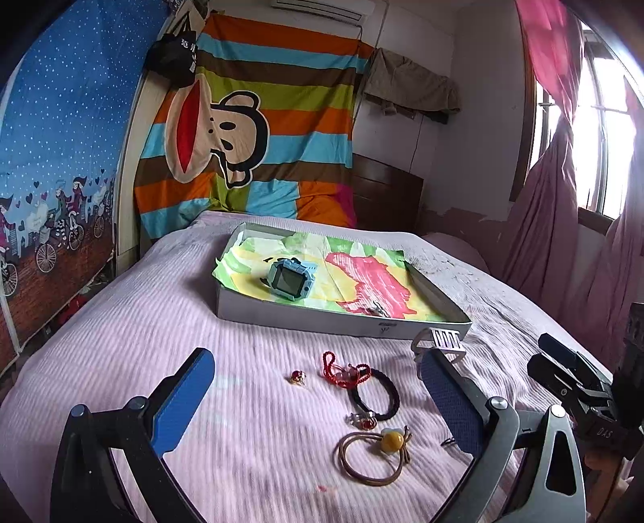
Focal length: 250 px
> What depth does the camera see pixel x=511, y=369 at (inches)? Round it. Just the number.
10
> Please verify whether the lens is less than 10 inches from pixel x=188, y=322.
Yes.
> I want to know how far pixel x=375, y=454 is from pixel x=188, y=322. Use inches. Round it. Just the number.
7
> What's the extra depth of pixel x=460, y=98 beyond pixel x=272, y=269 (inches)? Round it. Just the number.
41
> From where this photo was taken, how far away is pixel x=375, y=454 (inches)? Round it. Just the number.
6
> I'd like the distance from the camera to pixel x=403, y=461. Use inches. Round it. Just the number.
6
